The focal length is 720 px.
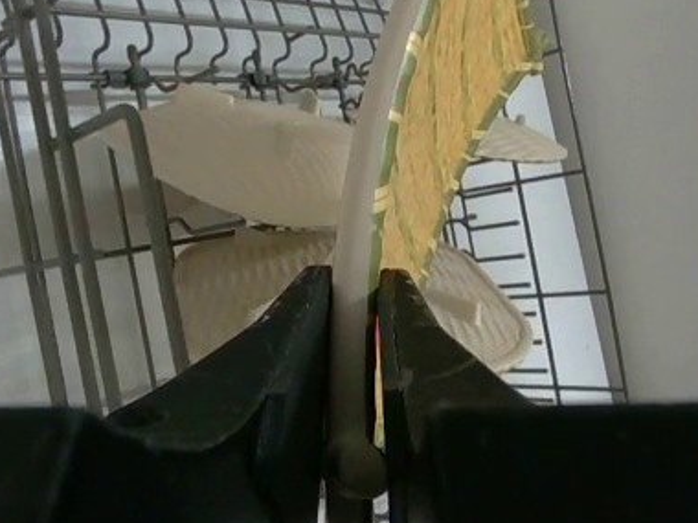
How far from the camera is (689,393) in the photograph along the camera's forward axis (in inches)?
37.51

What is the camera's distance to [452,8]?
17.6cm

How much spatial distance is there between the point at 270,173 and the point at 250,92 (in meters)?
0.19

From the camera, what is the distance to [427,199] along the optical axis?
0.667 ft

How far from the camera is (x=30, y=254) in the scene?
0.43 m

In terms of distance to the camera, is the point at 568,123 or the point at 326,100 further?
the point at 568,123

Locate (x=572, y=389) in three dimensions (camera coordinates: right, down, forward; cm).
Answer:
(27.4, 15.7, 87.8)

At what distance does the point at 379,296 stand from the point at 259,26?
1.404 ft

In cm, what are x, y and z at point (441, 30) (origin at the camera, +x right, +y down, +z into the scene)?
(2.3, -5.8, 17.4)

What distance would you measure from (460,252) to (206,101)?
20.4 cm

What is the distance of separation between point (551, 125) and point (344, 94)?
0.43 meters

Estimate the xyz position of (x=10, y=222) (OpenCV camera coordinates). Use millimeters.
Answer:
(-197, -23, 428)

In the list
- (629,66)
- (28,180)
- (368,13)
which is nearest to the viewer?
(28,180)

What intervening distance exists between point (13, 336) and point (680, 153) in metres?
0.79

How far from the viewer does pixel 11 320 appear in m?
0.43

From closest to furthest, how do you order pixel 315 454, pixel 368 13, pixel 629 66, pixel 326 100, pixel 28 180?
1. pixel 315 454
2. pixel 28 180
3. pixel 326 100
4. pixel 368 13
5. pixel 629 66

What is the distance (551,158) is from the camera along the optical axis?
511 millimetres

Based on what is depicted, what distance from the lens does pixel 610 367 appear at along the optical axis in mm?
968

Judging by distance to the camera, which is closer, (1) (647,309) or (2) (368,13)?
(2) (368,13)

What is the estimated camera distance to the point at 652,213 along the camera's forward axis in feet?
3.03

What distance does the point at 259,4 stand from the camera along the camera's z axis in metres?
0.54

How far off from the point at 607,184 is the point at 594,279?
0.13m

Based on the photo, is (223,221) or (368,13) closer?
(223,221)
